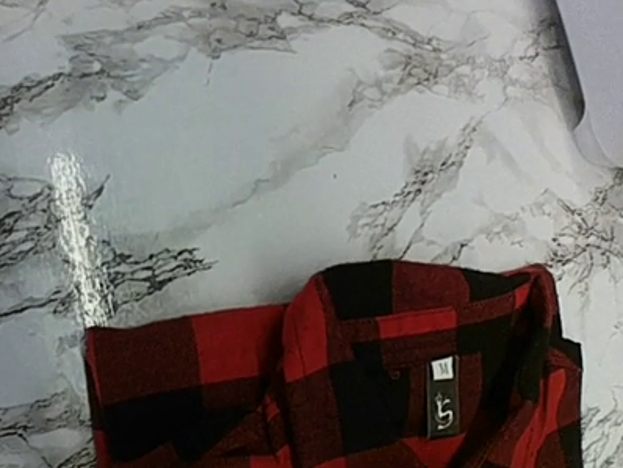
Point to the shirt, then give the depth in centimeters. -> (334, 446), 19.5 centimetres
Pixel (39, 293) vs pixel (583, 151): is the first one nearer the camera? -> yes
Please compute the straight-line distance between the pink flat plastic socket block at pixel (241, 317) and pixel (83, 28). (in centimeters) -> no pink flat plastic socket block in this image
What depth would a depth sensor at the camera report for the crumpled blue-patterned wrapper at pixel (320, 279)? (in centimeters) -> can't see any crumpled blue-patterned wrapper
